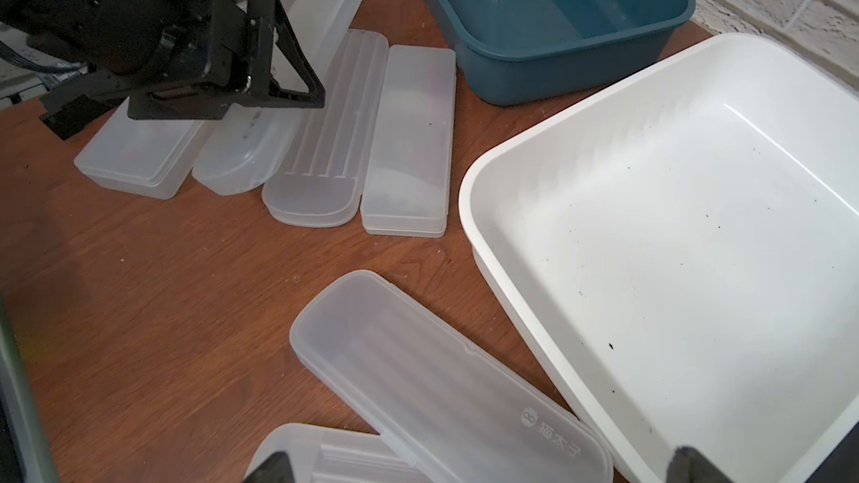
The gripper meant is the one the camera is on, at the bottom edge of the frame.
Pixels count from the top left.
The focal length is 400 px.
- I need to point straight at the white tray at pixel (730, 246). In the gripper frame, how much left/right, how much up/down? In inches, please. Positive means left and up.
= -7.9, -2.5
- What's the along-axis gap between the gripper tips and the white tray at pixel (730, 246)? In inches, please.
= 9.3
